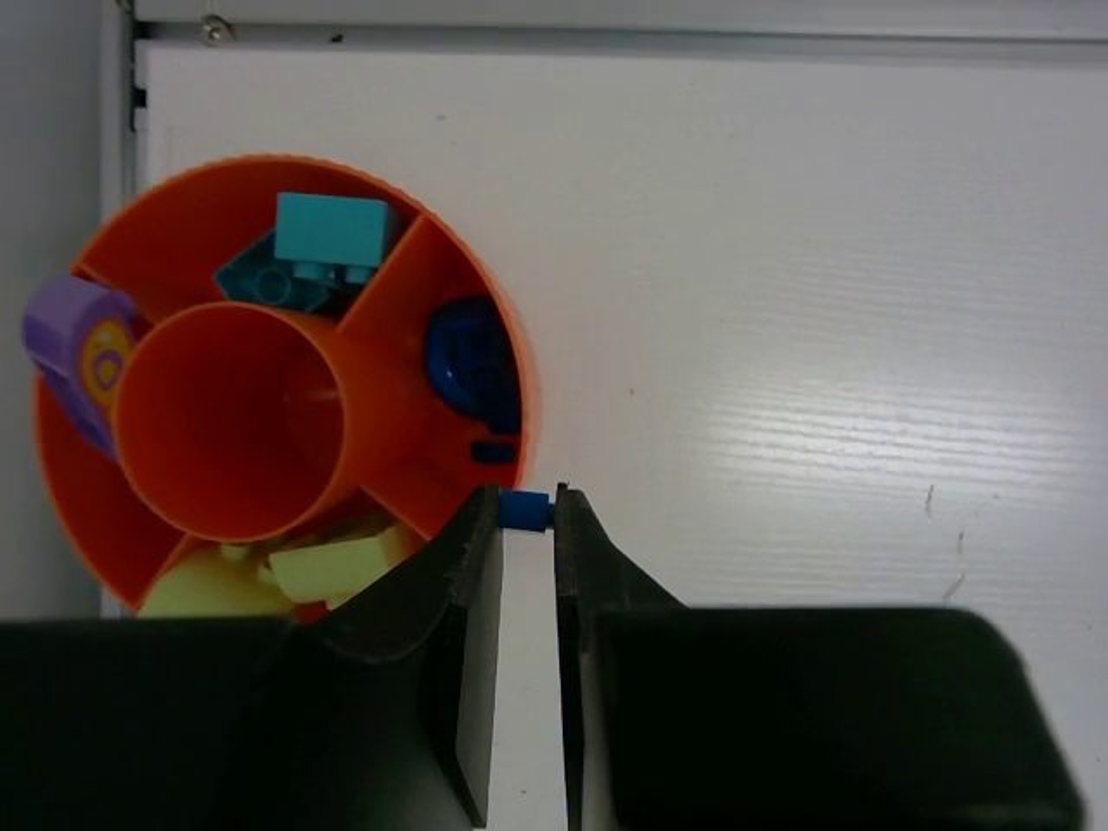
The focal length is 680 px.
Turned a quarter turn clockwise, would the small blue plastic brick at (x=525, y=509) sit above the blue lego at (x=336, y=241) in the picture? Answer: No
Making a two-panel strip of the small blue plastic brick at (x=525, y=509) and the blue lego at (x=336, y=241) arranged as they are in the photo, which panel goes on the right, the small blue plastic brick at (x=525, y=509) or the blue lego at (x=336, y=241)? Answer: The small blue plastic brick
